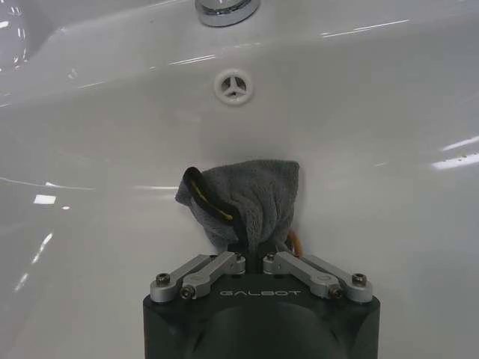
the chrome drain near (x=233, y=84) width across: 2.8 cm
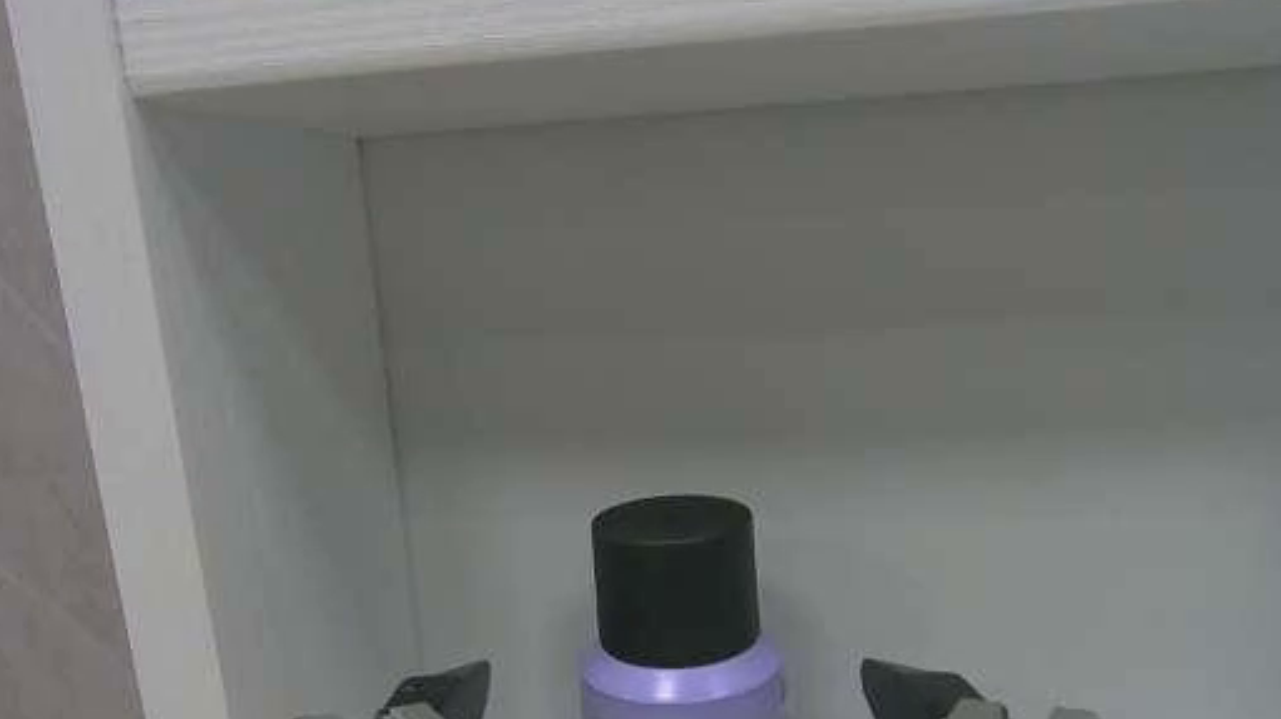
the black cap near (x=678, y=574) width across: 3.2 cm
